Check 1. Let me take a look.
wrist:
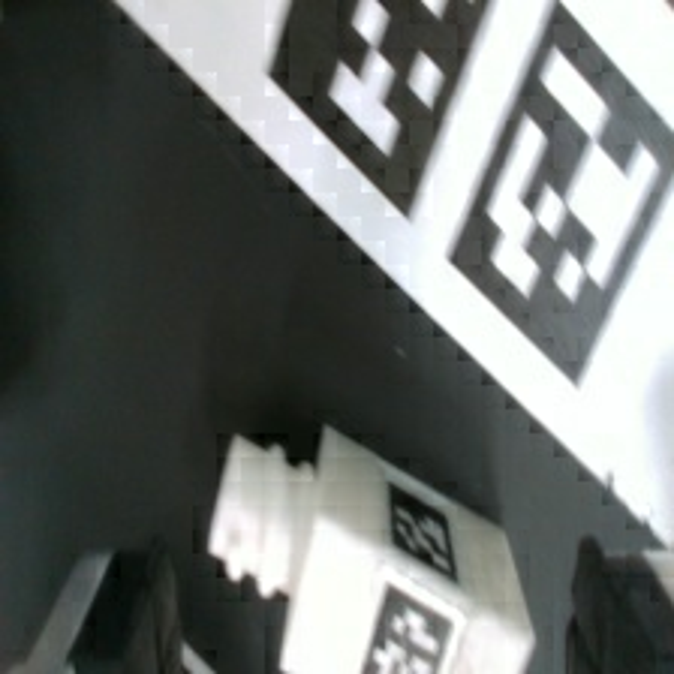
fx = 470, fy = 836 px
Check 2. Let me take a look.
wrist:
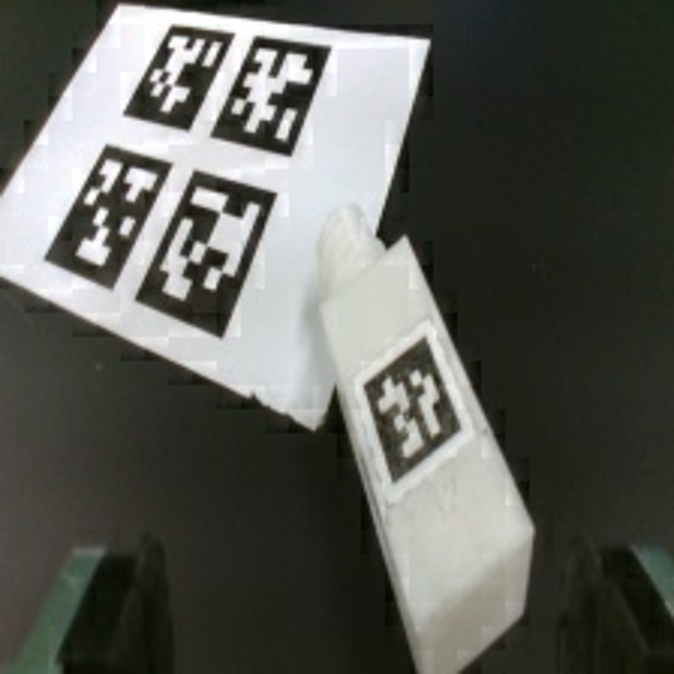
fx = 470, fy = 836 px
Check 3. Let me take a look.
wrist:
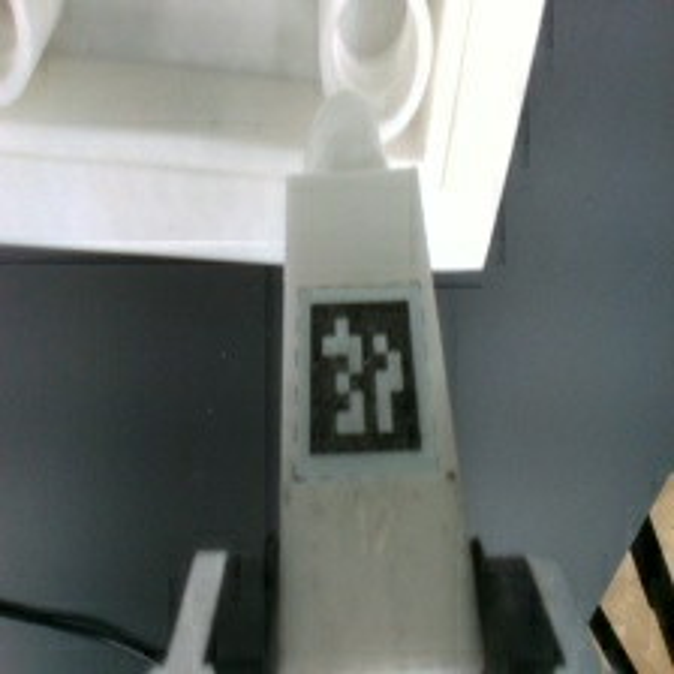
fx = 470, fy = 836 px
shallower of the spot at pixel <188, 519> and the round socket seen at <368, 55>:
The round socket seen at <368, 55>.
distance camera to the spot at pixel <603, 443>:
271 mm.
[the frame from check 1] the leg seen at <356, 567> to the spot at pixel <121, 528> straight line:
86 mm.
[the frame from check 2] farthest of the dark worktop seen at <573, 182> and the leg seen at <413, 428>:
The dark worktop.
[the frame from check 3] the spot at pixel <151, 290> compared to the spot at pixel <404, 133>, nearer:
The spot at pixel <404, 133>.
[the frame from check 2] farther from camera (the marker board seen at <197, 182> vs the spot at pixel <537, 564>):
The marker board seen at <197, 182>.
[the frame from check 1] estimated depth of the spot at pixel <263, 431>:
154 mm.
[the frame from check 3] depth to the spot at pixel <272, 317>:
223 mm.
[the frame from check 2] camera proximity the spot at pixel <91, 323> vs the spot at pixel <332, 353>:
The spot at pixel <332, 353>.
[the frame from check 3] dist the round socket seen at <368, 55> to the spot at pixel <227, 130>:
51 mm.
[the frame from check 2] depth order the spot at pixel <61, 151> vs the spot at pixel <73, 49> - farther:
The spot at pixel <73, 49>.
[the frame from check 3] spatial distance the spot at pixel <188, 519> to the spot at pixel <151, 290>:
103 mm.
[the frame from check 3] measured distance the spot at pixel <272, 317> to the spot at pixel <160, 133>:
81 mm.
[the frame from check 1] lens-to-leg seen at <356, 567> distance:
128 mm.
